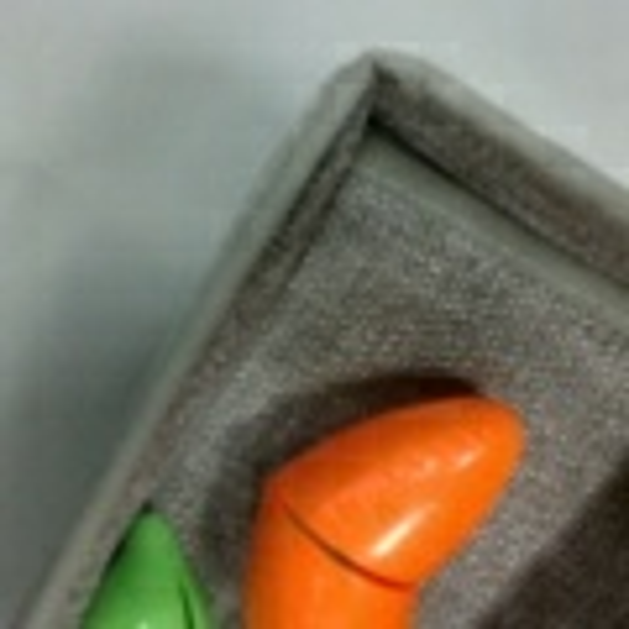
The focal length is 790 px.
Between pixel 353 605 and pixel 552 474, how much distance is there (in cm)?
5.5

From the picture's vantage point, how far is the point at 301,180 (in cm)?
11.0

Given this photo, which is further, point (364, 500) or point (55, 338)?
point (55, 338)

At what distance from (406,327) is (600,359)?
0.04 m

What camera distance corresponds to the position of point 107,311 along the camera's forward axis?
256mm

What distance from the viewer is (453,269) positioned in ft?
0.54

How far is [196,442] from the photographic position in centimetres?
17.1

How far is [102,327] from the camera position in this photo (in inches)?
10.12

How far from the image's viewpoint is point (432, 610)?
18.1 centimetres

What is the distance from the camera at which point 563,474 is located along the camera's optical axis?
17.4 centimetres

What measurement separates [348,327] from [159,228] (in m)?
0.11

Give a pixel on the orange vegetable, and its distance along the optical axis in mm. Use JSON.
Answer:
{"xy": [385, 511], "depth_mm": 146}

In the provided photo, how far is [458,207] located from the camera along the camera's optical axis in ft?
0.53

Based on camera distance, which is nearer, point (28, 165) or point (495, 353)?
point (495, 353)

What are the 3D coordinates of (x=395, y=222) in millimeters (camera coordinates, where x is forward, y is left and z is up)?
(161, -11, 24)

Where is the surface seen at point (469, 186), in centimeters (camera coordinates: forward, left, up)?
(15.8, -2.6, 3.0)

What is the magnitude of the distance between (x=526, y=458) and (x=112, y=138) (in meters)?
0.15
